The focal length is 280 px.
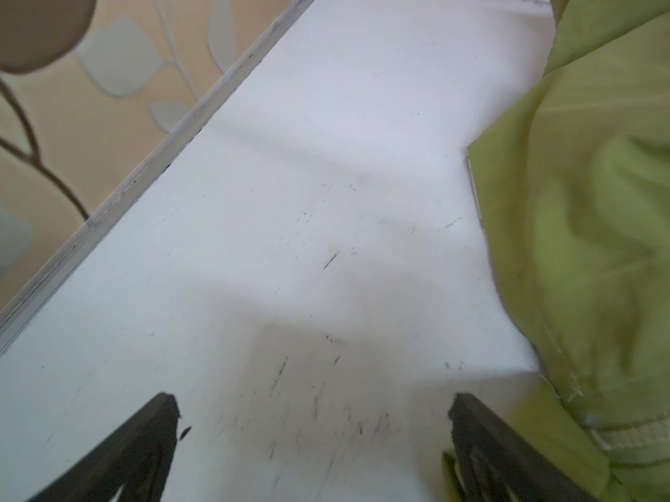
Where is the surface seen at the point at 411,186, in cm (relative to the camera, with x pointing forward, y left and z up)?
(20.2, -5.3, 4.2)

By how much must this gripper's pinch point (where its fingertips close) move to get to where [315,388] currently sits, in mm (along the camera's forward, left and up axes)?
(50, 3, -15)

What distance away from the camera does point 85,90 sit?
0.190m

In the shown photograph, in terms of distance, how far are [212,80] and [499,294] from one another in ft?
1.028

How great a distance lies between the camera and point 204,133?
0.227 meters

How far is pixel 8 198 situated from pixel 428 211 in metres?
0.277

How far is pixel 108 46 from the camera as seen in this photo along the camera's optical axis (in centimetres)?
19.5

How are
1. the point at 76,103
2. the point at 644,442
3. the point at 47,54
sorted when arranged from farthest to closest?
1. the point at 76,103
2. the point at 47,54
3. the point at 644,442

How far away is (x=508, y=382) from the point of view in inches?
5.85

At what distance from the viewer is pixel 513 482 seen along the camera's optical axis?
77mm

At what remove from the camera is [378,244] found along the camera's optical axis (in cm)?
18.1

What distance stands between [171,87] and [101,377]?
0.231 m

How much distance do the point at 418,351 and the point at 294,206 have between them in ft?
0.378

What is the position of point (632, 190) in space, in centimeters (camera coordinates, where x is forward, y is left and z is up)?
(11.7, -11.5, 2.2)

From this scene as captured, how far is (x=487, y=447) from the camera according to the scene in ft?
0.284

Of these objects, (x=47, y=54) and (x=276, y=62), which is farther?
(x=276, y=62)

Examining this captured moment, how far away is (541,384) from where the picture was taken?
148mm

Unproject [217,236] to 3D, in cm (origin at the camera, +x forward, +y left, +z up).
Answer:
(18.3, 7.9, 0.9)

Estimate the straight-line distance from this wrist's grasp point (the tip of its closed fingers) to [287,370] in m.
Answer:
0.057

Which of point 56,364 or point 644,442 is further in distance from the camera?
point 56,364

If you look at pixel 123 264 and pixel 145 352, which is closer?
pixel 145 352

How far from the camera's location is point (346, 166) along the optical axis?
21.0 centimetres

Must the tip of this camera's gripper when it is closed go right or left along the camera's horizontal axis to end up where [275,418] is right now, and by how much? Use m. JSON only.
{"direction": "left", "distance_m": 0.023}

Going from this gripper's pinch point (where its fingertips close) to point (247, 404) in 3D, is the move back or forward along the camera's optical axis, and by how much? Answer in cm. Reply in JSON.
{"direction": "forward", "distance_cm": 4.6}

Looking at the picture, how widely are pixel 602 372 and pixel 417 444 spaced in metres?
0.083

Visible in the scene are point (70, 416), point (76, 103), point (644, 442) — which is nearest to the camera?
point (644, 442)

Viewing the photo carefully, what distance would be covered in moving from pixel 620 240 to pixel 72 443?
0.264m
